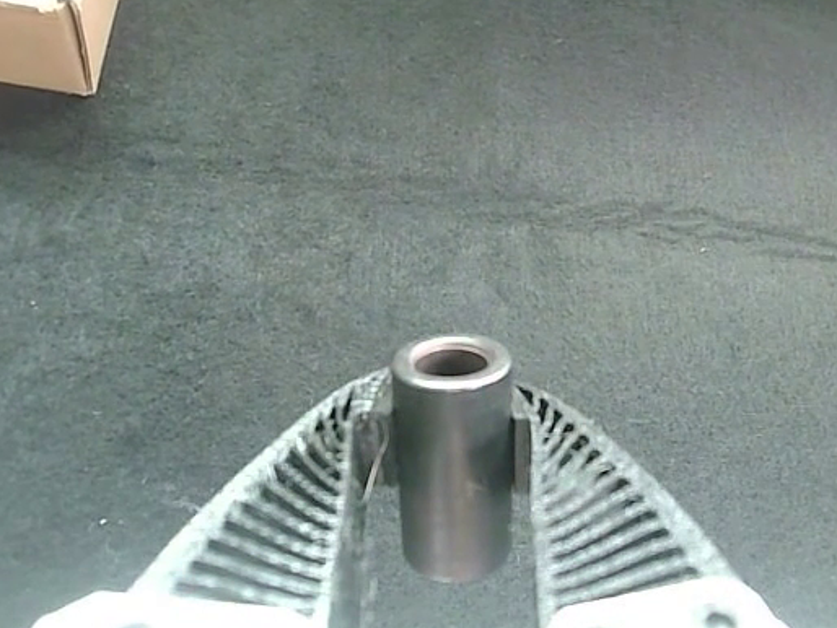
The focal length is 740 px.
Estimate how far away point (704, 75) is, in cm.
35.1
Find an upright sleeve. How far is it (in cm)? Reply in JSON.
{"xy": [448, 461], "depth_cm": 11.6}
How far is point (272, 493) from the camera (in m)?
0.097
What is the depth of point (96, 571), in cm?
18.4
